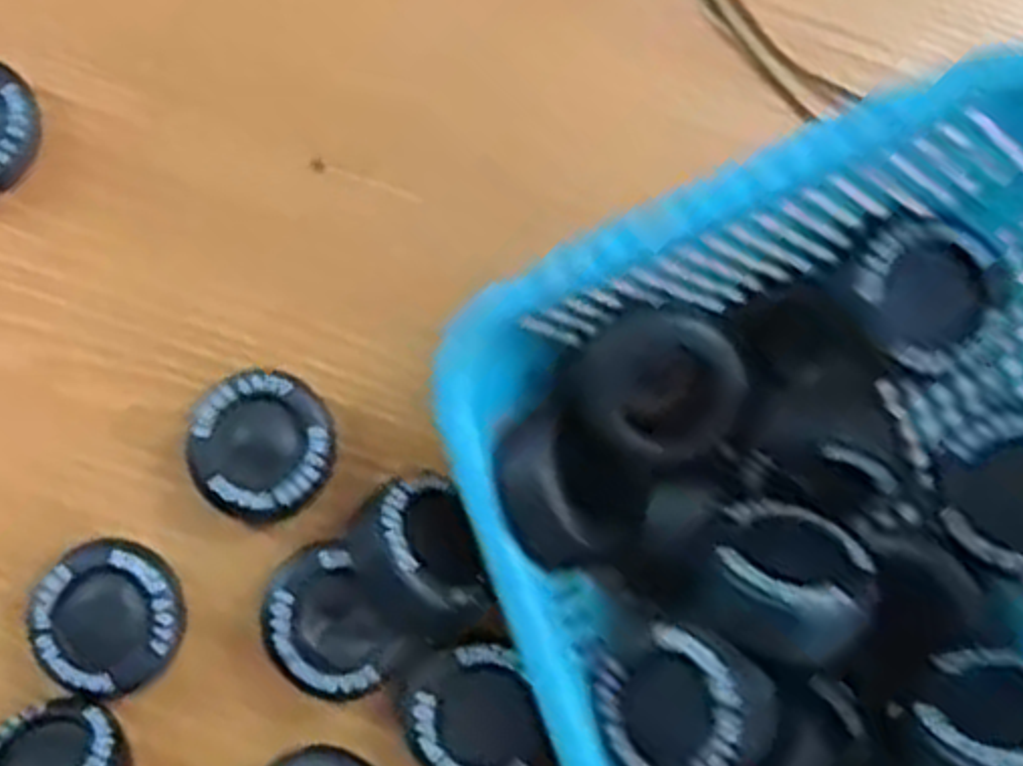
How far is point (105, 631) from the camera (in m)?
0.492
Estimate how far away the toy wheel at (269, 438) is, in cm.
52.4
